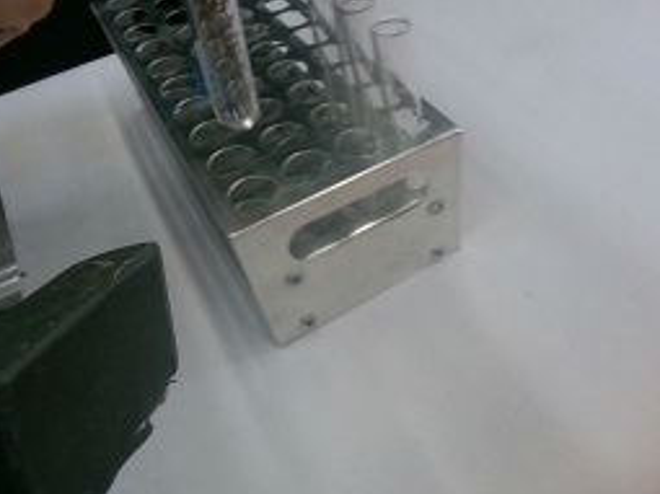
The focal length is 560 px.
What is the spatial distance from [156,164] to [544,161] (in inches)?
9.31

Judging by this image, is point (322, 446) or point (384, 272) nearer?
point (322, 446)

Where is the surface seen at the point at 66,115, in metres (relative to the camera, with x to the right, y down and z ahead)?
(-0.184, -0.093, 0.428)

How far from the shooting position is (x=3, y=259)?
4.376ft

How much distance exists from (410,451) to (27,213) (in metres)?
0.27

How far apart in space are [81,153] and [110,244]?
0.10 metres

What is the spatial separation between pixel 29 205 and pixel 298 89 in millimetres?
200

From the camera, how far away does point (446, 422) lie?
0.22 metres

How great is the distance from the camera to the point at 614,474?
0.19 metres

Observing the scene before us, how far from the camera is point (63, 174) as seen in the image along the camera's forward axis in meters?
0.38

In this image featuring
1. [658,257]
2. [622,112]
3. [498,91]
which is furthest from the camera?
[498,91]

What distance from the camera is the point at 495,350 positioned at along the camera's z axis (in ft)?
0.77

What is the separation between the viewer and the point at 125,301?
7.4cm

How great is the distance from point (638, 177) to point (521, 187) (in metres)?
0.06

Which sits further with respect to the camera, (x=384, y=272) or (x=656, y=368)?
(x=384, y=272)

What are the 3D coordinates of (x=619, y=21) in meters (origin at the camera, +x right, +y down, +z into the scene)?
(0.212, -0.165, 0.391)

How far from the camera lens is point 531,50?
0.38 metres

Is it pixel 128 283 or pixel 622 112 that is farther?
pixel 622 112

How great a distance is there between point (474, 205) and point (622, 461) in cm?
14.7

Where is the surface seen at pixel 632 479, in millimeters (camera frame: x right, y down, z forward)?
(110, 85, 189)

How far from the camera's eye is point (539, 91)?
1.154 ft

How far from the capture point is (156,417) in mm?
248

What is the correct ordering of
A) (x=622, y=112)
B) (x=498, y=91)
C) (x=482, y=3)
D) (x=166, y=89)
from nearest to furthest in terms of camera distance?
(x=166, y=89) < (x=622, y=112) < (x=498, y=91) < (x=482, y=3)
